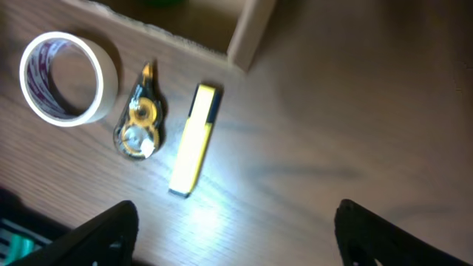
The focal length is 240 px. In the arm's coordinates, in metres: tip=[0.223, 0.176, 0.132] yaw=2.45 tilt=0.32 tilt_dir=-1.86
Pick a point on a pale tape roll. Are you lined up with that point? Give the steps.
Pale tape roll: at (45, 46)
Where the gripper would land: (254, 146)
Gap right in the picture ≈ -0.201 m
Gap up in the picture ≈ 0.096 m
Picture right, in the arm's axes = (cos(yaw), sin(yaw)) = (cos(2.45), sin(2.45)) = (-0.770, 0.638)
Picture up, in the arm's axes = (-sin(yaw), cos(yaw)) = (-0.638, -0.770)
Move = gap right × picture right + gap up × picture up = -0.201 × (-0.770, 0.638) + 0.096 × (-0.638, -0.770) = (0.094, -0.202) m
Target = tip + move = (0.223, 0.176) + (0.094, -0.202) = (0.317, -0.026) m
Length of the move = √(0.094² + (-0.202)²) = 0.223 m
Lined up (within 0.02 m)? 0.223 ≥ 0.02, so no
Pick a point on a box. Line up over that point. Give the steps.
Box: at (214, 28)
Where the gripper would land: (254, 146)
Gap right in the picture ≈ -0.039 m
Gap up in the picture ≈ 0.113 m
Picture right, in the arm's axes = (cos(yaw), sin(yaw)) = (cos(2.45), sin(2.45)) = (-0.770, 0.638)
Picture up, in the arm's axes = (-sin(yaw), cos(yaw)) = (-0.638, -0.770)
Move = gap right × picture right + gap up × picture up = -0.039 × (-0.770, 0.638) + 0.113 × (-0.638, -0.770) = (-0.042, -0.112) m
Target = tip + move = (0.223, 0.176) + (-0.042, -0.112) = (0.181, 0.064) m
Length of the move = √((-0.042)² + (-0.112)²) = 0.120 m
Already lined up (within 0.02 m)? 0.120 ≥ 0.02, so no
